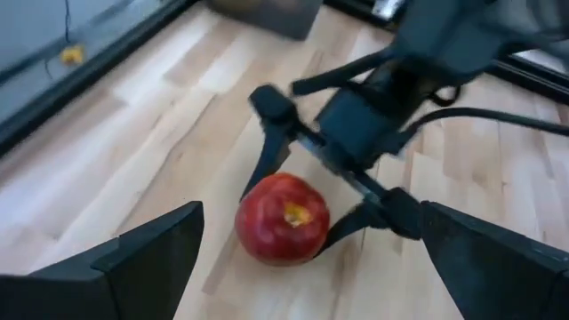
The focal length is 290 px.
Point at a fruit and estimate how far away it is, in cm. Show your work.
Location: (283, 213)
Edges: (254, 257), (311, 188)
Span in pixels = sqrt((311 - 254)^2 + (257 - 188)^2) = 89 px
Real span ≈ 7.2 cm
Depth = focal length * real span / span in pixels = 290 * 7.2 / 89 = 23.5 cm
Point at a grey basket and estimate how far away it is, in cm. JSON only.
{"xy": [285, 17], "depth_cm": 45.4}
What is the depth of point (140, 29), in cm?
39.6
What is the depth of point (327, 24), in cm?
52.9
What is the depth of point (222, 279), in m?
0.260
